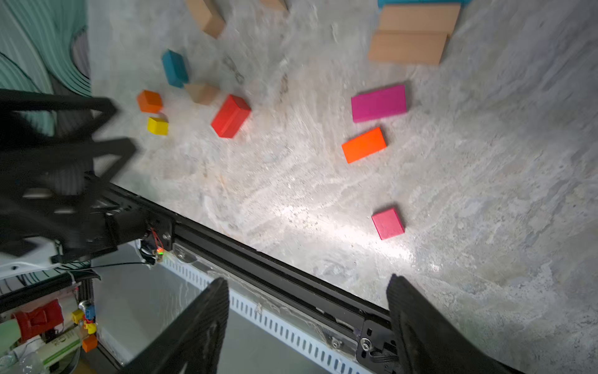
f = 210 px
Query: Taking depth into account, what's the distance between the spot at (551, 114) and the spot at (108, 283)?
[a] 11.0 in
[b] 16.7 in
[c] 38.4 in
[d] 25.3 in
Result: [c] 38.4 in
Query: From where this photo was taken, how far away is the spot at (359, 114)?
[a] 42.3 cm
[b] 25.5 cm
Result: [b] 25.5 cm
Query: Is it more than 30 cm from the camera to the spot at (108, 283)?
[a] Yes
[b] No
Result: [a] Yes
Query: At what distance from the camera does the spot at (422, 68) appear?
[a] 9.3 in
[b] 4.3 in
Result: [a] 9.3 in
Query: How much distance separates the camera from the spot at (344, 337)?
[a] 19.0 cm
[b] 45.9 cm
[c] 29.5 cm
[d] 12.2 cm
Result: [c] 29.5 cm
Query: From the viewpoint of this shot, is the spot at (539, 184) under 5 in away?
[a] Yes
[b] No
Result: [b] No
